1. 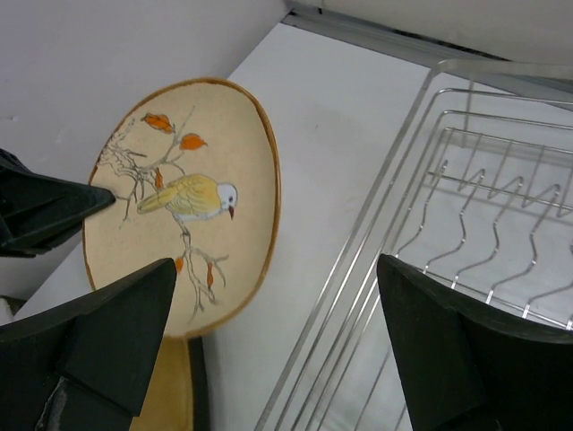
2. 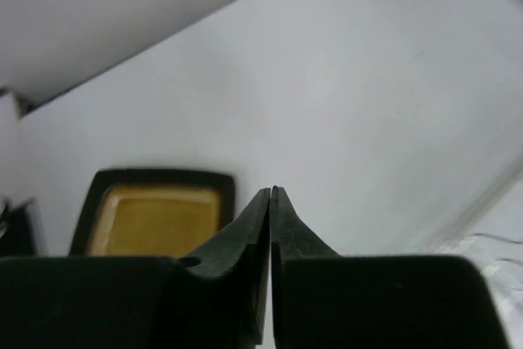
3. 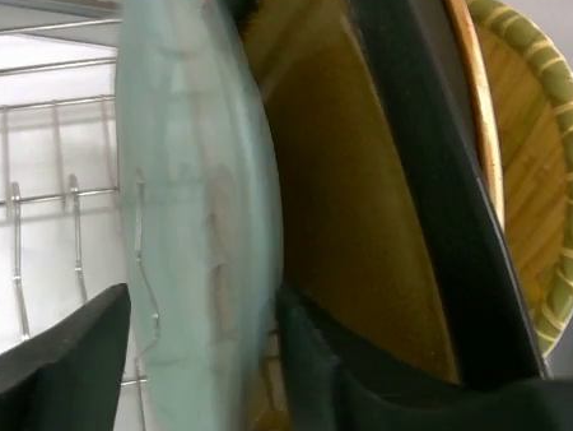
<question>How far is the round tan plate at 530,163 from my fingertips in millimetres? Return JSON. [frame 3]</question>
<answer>{"answer_mm": 119}</answer>
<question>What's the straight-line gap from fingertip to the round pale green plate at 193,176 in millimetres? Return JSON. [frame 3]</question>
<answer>{"answer_mm": 37}</answer>
